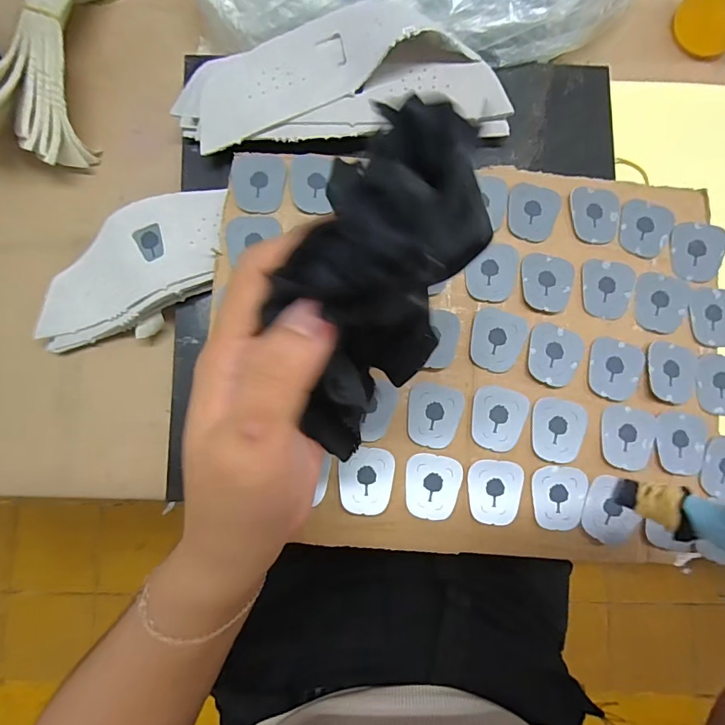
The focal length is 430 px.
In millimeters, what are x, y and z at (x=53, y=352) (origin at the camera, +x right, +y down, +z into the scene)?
(-214, -7, 297)

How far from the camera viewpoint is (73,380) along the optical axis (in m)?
0.298

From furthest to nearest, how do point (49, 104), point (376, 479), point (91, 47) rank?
point (91, 47), point (49, 104), point (376, 479)

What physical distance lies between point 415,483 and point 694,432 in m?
0.181

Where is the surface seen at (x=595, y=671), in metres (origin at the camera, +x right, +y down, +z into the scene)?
(0.244, 0.323, 0.449)

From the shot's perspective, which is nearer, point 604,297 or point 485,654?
point 604,297

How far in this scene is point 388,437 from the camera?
0.263 m

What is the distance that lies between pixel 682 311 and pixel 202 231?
31.5 centimetres

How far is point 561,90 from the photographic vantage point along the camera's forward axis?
0.300 m

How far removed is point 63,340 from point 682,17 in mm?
507

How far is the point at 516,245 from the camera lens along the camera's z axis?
0.278 meters

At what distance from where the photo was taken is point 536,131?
298mm

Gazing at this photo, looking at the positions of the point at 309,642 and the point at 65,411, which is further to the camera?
the point at 309,642

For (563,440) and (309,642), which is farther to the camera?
(309,642)

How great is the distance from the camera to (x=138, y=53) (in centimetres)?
32.2

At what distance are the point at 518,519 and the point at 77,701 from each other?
25.4 cm

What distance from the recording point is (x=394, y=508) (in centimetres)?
26.3

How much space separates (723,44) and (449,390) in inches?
13.21

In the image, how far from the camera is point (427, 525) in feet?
0.861

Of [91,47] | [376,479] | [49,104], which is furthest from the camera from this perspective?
[91,47]

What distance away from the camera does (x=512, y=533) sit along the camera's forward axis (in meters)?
0.264

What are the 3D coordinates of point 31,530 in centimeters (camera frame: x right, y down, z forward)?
(-82.0, 41.6, 106.3)
